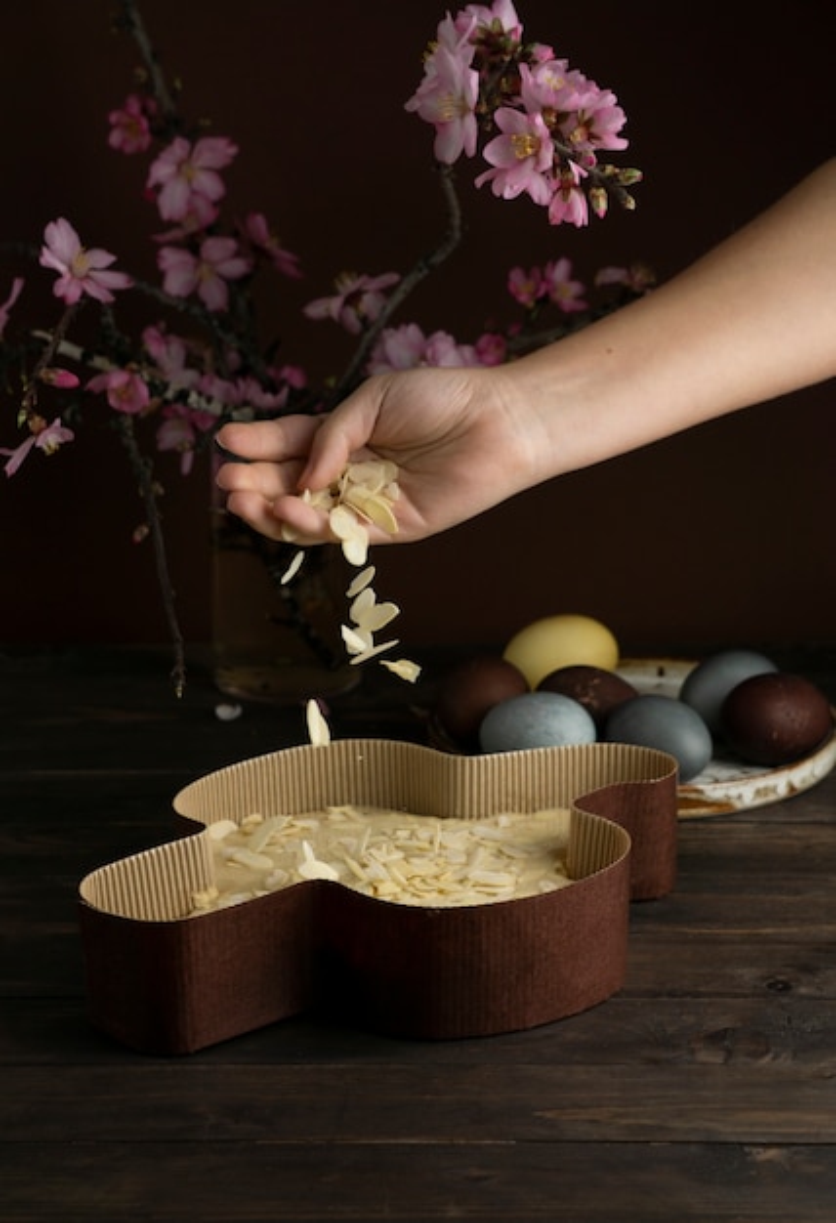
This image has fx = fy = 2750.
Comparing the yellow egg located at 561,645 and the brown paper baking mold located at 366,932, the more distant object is the yellow egg.
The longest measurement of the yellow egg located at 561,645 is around six centimetres.
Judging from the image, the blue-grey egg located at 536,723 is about five centimetres long.
